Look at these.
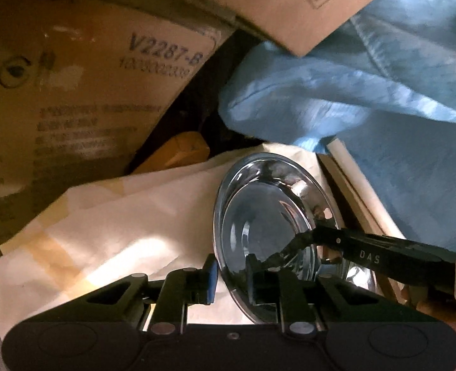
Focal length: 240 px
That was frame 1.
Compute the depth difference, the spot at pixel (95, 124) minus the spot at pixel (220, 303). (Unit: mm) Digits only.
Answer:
-51
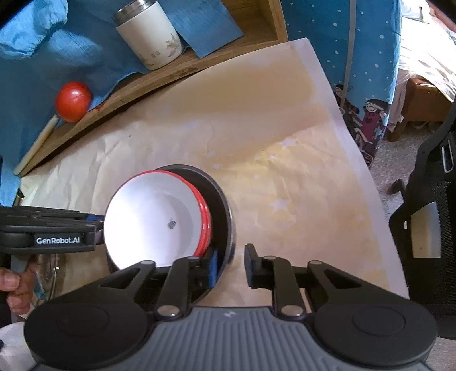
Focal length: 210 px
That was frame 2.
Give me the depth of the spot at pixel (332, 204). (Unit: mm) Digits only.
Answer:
170
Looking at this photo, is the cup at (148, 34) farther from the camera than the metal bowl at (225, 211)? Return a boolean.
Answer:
True
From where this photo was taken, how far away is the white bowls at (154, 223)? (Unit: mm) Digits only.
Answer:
156
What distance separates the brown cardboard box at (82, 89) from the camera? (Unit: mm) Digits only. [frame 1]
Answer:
88
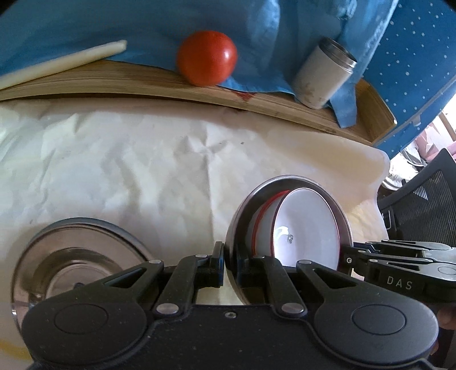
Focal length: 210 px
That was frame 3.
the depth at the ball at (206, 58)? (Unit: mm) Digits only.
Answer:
192
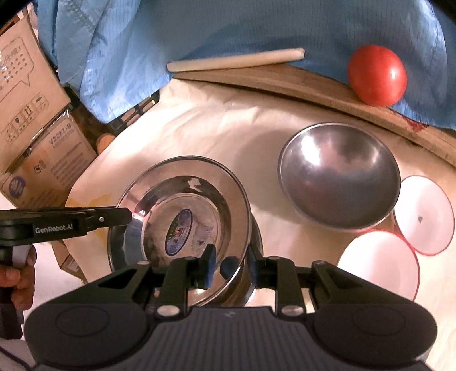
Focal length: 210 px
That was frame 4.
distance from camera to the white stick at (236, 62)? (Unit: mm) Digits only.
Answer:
269
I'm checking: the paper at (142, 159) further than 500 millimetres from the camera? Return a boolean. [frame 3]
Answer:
False
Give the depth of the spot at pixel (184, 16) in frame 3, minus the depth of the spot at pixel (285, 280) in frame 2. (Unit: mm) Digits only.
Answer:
110
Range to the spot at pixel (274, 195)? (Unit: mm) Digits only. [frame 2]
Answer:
191
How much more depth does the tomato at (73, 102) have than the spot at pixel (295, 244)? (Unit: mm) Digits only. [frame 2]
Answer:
75
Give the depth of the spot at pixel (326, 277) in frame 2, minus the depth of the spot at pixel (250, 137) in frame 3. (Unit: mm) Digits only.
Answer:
-239
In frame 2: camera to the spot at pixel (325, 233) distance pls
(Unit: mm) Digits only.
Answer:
164
